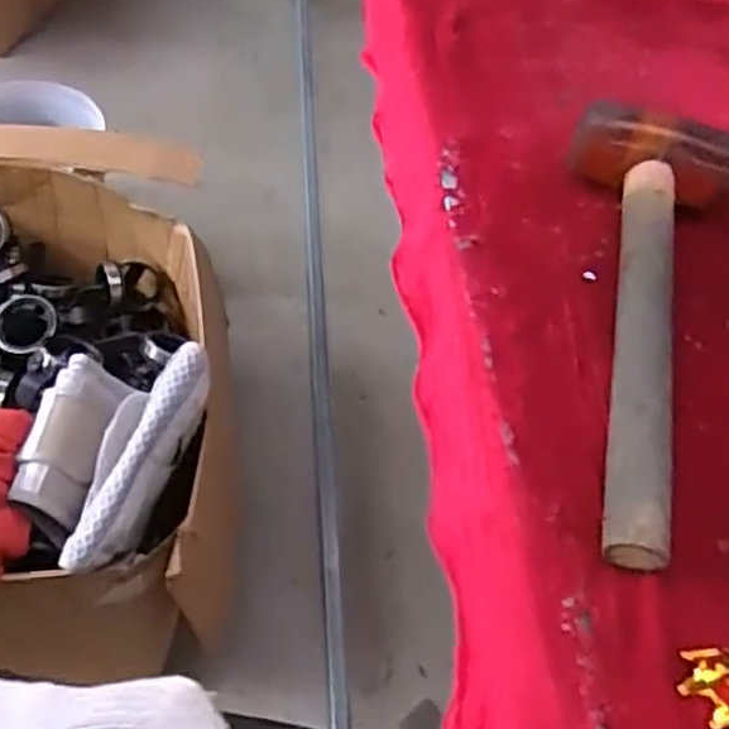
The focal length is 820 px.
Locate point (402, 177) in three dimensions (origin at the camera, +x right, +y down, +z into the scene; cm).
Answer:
(3.0, -15.7, 67.6)

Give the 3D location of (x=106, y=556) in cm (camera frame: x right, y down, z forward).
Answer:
(-22.3, 16.1, 70.6)

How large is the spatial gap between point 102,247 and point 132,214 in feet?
0.255

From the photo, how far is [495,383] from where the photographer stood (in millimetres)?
469

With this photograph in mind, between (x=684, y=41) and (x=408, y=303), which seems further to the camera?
(x=684, y=41)

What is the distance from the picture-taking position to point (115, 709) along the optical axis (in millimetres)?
259

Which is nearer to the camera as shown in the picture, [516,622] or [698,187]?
[516,622]

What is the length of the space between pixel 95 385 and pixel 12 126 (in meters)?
0.673

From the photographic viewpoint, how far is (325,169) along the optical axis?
1972 mm

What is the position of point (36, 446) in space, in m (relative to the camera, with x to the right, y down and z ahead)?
(-0.301, 0.074, 0.733)

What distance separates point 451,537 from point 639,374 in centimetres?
13.8

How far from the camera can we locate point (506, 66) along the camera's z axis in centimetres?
67.8

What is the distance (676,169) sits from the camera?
570 mm

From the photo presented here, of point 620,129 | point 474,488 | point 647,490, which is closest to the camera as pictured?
point 647,490

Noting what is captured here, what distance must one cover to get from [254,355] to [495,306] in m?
0.999

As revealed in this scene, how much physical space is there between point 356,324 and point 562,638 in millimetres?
1130

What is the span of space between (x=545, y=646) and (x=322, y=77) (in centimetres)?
189.1

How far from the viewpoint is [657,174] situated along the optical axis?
545mm

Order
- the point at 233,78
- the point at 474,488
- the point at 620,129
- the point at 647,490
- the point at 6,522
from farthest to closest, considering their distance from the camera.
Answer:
the point at 233,78 → the point at 6,522 → the point at 620,129 → the point at 474,488 → the point at 647,490

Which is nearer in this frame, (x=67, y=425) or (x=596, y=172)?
(x=596, y=172)

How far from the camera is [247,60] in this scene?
5.967 feet

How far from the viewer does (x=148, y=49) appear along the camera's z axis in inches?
73.32

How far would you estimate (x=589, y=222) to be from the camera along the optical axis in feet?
1.866
